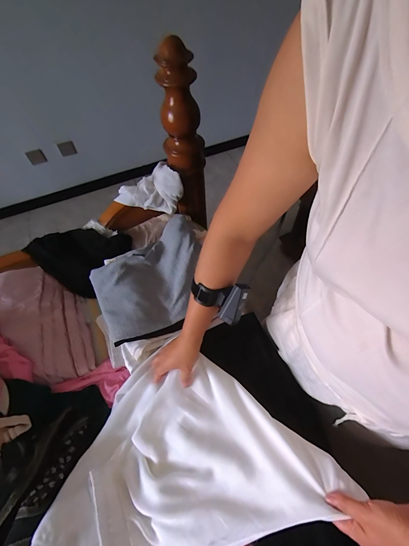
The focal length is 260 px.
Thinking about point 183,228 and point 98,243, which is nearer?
point 183,228

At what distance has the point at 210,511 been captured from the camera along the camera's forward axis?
16.89 inches

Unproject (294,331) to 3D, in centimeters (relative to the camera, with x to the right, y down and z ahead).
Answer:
(16.0, 10.4, 46.2)

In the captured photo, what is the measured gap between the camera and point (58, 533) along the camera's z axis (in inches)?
17.06

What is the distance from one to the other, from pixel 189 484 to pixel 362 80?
1.958 feet

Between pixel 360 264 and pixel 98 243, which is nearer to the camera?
pixel 360 264

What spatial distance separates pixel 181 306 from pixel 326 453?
405mm

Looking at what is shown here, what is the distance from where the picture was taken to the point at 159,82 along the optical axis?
2.012 feet

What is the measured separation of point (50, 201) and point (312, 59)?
6.737 feet

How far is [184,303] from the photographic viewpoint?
65.6 centimetres

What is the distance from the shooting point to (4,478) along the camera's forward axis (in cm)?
47.6

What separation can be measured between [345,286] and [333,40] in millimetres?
198

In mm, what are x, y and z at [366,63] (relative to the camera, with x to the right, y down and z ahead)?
(105, -136, 168)

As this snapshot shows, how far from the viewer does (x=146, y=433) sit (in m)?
0.518

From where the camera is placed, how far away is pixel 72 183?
2071 mm

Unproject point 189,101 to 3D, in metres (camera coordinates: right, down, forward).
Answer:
(-0.039, -0.438, 0.660)

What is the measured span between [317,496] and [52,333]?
2.111ft

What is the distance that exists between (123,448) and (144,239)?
1.852 ft

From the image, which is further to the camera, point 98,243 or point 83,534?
point 98,243

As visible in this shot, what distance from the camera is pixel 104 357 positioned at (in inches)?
26.53

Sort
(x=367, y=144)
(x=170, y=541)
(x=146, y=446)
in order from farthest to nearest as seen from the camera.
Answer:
(x=146, y=446)
(x=170, y=541)
(x=367, y=144)

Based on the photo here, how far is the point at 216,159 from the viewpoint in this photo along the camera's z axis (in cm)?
196.3

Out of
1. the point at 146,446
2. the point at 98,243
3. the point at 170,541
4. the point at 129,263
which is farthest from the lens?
the point at 98,243
